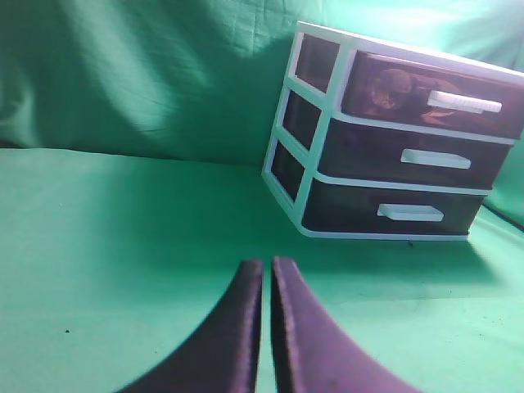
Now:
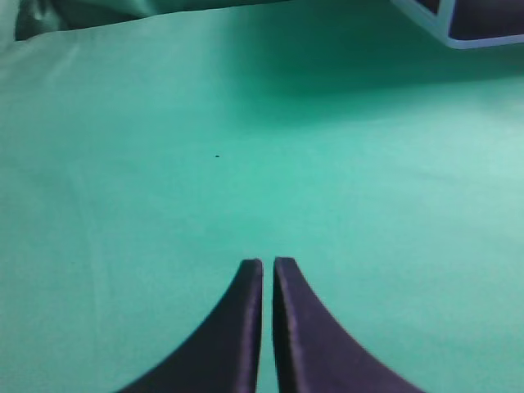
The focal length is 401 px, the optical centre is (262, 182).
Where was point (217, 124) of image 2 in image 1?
[73, 290]
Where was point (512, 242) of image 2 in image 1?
out of view
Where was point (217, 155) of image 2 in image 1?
[64, 331]
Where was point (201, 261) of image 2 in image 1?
out of view
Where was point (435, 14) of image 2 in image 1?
[294, 201]
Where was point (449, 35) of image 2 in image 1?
[302, 224]
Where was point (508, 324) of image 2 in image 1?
out of view
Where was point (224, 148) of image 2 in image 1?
[74, 322]
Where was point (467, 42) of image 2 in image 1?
[315, 232]
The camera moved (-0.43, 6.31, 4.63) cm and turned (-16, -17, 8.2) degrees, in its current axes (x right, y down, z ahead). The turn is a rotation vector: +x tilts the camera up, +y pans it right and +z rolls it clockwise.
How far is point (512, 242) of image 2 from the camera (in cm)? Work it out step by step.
Match in image 1: out of view, so can't triangulate
Depth by eye ~ 27.8 cm
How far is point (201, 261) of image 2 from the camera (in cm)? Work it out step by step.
Match in image 1: out of view, so can't triangulate
Depth by eye ~ 28.2 cm
